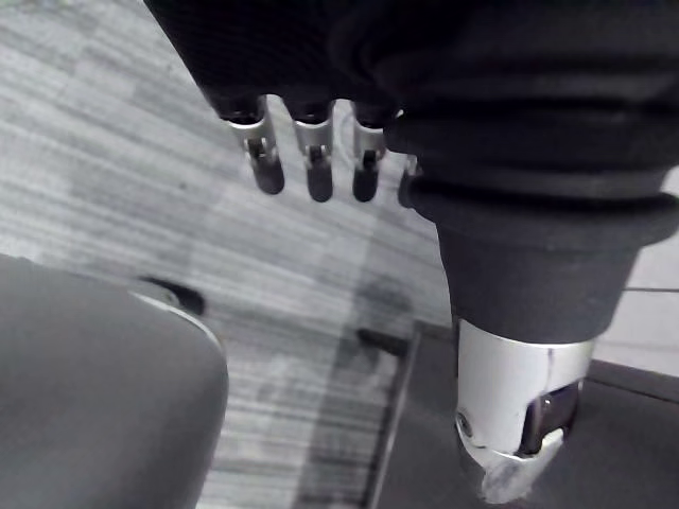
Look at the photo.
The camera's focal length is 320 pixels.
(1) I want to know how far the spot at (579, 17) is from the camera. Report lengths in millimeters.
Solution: 41
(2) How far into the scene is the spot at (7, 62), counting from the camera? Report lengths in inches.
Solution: 18.6
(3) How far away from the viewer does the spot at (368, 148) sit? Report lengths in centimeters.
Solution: 13.8
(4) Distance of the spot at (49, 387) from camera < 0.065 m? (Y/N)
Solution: N
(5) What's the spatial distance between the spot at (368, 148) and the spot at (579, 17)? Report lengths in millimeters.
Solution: 101
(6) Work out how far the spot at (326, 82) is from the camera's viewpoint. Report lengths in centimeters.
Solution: 8.1
